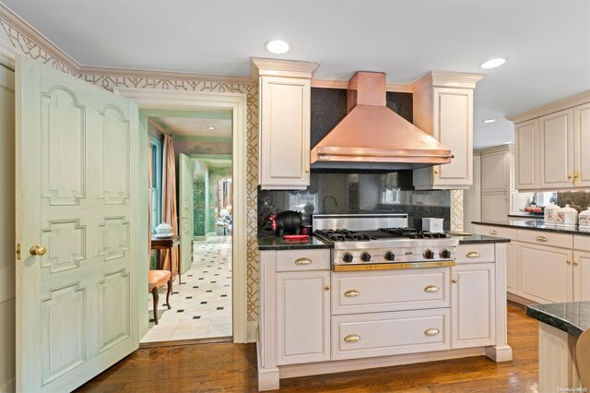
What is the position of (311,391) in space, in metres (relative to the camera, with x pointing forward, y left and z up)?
(1.89, -0.11, -1.31)

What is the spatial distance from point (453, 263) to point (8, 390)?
3.09 m

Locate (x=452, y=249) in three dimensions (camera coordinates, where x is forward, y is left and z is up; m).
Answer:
(2.15, -1.20, -0.41)

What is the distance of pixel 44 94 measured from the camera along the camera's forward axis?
1.73 m

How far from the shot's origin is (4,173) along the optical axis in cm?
175

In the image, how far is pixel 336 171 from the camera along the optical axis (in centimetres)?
273

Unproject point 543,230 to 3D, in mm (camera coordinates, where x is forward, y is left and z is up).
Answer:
(3102, -2744, -372)

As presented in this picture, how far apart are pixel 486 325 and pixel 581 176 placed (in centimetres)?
221

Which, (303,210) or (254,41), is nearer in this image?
(254,41)

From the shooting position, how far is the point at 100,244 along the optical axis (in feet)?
6.85

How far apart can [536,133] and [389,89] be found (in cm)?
230

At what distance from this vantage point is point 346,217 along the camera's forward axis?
2.69 metres

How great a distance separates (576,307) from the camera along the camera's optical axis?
0.93 meters

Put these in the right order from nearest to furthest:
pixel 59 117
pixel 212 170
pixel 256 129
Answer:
pixel 59 117 → pixel 256 129 → pixel 212 170

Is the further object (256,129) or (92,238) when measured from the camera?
(256,129)

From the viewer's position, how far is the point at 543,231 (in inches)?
122

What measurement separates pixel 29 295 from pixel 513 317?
14.0 feet

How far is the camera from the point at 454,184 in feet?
8.38

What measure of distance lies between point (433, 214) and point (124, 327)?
9.87 ft

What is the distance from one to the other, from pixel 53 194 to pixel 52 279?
21.0 inches

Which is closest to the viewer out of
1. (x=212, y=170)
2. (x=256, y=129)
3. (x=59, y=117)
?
(x=59, y=117)

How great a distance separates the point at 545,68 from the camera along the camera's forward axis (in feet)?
7.95

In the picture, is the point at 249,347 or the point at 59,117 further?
the point at 249,347
